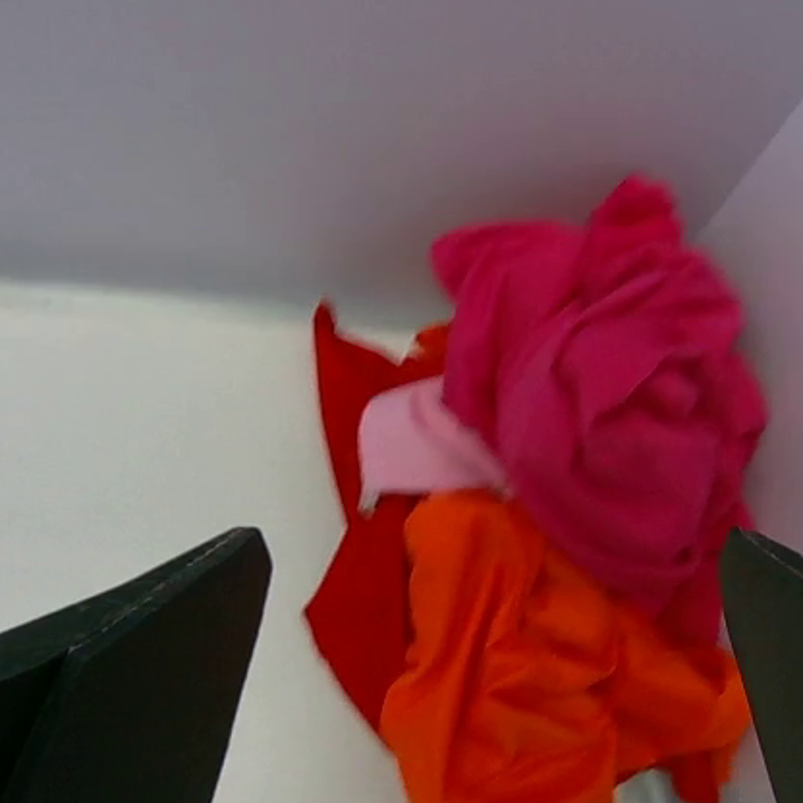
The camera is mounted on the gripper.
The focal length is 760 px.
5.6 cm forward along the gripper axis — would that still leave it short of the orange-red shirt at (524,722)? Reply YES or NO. YES
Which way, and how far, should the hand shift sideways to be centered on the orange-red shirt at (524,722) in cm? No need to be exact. right: 2
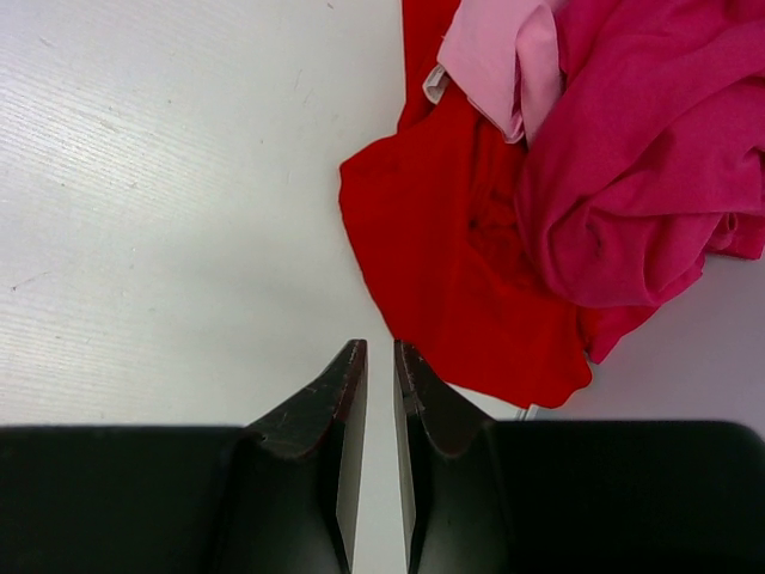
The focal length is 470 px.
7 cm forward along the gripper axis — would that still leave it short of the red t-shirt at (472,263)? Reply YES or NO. YES
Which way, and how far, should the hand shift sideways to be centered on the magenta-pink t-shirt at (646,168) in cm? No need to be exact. right: 15
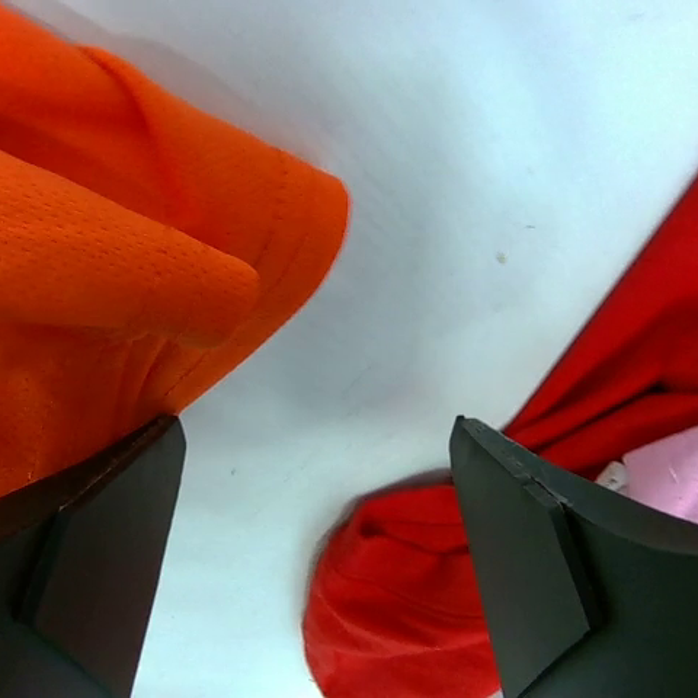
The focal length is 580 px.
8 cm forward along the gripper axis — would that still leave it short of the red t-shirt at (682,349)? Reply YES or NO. NO
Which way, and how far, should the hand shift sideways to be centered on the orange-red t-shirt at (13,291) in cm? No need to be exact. left: 4
